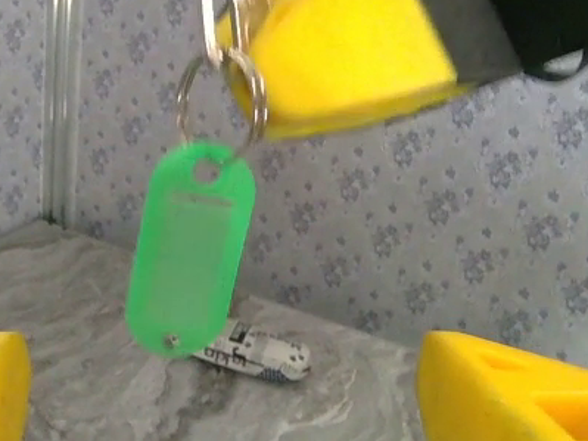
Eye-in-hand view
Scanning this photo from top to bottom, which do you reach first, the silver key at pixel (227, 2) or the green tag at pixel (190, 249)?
the silver key
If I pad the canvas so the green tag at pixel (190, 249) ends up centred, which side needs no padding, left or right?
right
